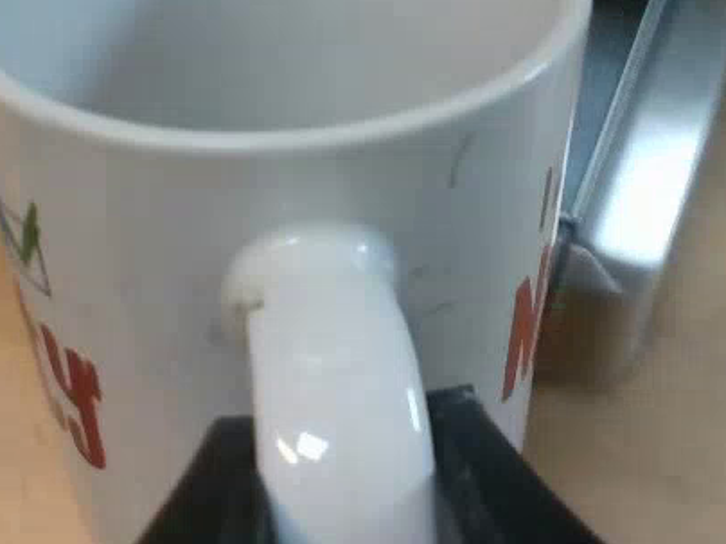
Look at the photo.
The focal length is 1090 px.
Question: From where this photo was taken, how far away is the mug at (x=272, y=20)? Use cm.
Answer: About 17.0cm.

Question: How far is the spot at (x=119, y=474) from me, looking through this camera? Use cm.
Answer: About 14.8cm.

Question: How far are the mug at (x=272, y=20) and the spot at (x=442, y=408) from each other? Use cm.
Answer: About 8.6cm.

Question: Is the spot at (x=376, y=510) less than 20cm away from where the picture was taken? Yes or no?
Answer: Yes.

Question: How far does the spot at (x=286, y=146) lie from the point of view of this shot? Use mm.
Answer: About 110mm.

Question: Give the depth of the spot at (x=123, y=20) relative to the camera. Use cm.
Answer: About 16.5cm.

